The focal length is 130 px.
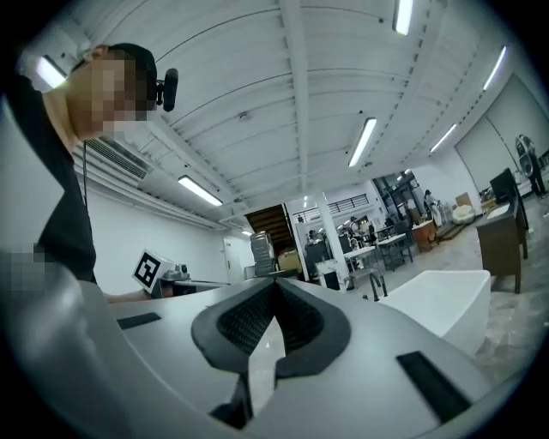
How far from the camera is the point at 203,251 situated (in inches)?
144.14

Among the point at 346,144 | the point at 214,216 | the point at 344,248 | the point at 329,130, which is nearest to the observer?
the point at 329,130

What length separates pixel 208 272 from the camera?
3.586 metres

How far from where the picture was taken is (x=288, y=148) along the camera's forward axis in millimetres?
2255

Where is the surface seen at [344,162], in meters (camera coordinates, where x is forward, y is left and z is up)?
(2.962, -1.739, 1.340)

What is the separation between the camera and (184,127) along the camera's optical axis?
4.382ft

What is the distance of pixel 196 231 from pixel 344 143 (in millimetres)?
4529

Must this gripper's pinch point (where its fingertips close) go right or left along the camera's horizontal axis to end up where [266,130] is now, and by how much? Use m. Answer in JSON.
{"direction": "left", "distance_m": 0.145}

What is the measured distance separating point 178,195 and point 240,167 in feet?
5.536

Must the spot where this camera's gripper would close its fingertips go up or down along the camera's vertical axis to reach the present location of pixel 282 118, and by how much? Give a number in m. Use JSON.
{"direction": "up", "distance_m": 1.454}

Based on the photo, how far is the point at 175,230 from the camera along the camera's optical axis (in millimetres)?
2851

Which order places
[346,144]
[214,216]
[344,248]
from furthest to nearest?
1. [214,216]
2. [344,248]
3. [346,144]

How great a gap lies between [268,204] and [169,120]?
118.75 inches

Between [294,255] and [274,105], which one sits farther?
[294,255]

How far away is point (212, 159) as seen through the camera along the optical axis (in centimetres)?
204.8

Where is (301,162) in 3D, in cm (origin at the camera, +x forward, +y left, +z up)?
(250.3, -51.2, 106.6)

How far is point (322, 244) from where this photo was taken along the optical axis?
3.460m

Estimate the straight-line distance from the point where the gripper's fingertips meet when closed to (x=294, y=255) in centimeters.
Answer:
332.6

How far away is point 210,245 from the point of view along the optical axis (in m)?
4.066

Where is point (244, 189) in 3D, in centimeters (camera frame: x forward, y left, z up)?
(326.9, 81.0, 64.8)

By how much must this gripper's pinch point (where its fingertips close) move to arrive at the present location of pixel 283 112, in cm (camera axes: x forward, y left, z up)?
(143.7, -10.8, 148.7)

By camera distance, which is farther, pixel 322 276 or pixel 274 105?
pixel 322 276

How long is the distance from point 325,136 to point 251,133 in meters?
1.330

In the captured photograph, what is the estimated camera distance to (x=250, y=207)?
384.4 cm

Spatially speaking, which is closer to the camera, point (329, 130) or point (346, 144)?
point (329, 130)

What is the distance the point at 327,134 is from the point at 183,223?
405.5cm

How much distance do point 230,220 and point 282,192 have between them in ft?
6.848
